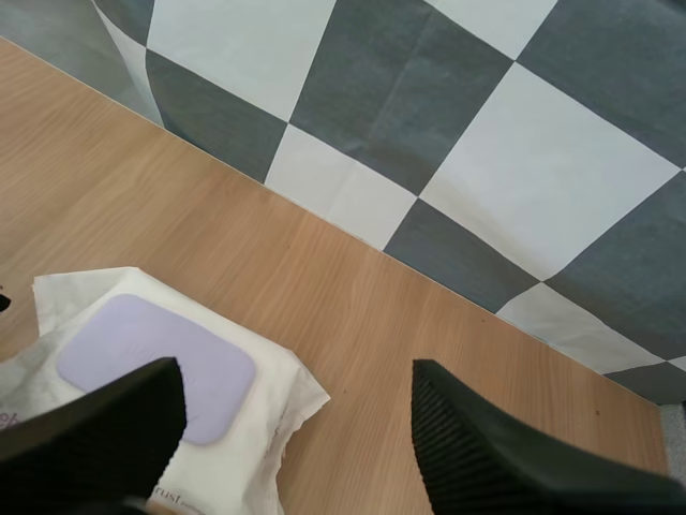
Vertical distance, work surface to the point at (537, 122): 203 millimetres
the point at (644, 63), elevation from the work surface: 274 millimetres
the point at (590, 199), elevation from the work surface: 177 millimetres
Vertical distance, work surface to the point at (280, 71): 118 millimetres
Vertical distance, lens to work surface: 355 millimetres
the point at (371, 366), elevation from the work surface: 0 millimetres
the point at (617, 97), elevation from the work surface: 249 millimetres
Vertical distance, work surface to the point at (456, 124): 163 millimetres
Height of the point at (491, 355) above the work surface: 0 millimetres
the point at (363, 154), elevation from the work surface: 87 millimetres
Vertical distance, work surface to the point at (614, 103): 245 millimetres
